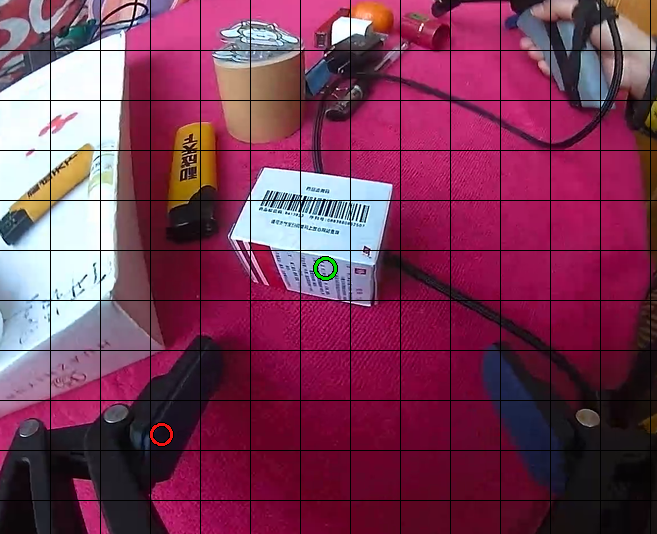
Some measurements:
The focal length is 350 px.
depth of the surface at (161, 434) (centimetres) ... 6.9
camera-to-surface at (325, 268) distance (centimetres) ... 11.2
